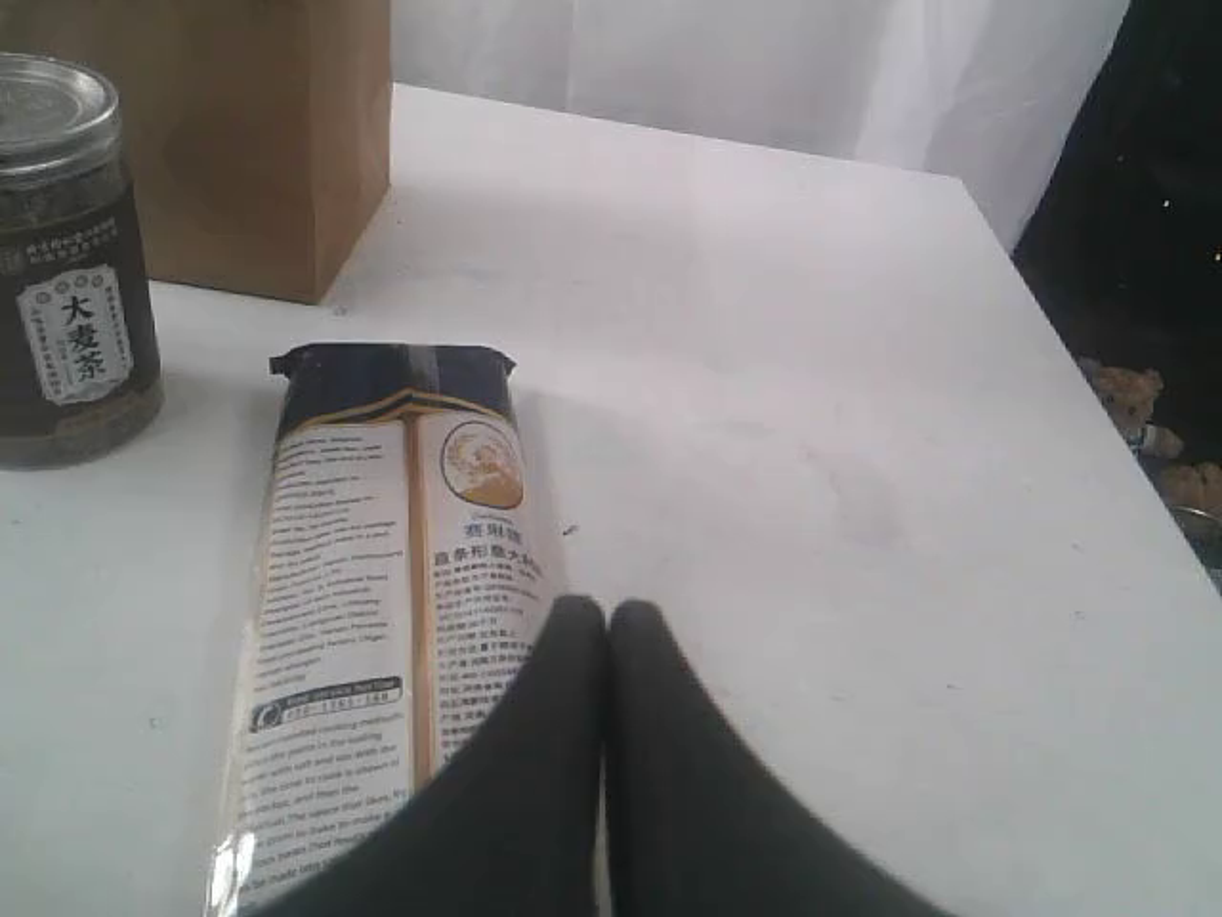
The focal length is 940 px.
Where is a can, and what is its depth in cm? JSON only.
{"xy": [75, 258], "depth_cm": 30.1}
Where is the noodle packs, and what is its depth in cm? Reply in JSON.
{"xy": [392, 575], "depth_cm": 29.0}
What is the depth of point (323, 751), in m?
0.246
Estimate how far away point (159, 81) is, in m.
0.383
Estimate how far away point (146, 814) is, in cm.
24.5
